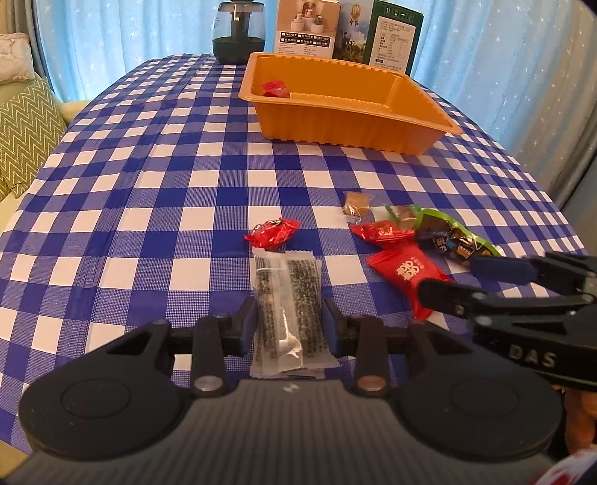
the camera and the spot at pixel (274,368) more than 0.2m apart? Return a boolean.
false

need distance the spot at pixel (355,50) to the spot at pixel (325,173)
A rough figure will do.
0.42m

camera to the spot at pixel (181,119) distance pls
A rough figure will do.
0.34m

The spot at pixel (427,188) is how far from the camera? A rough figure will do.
0.29m

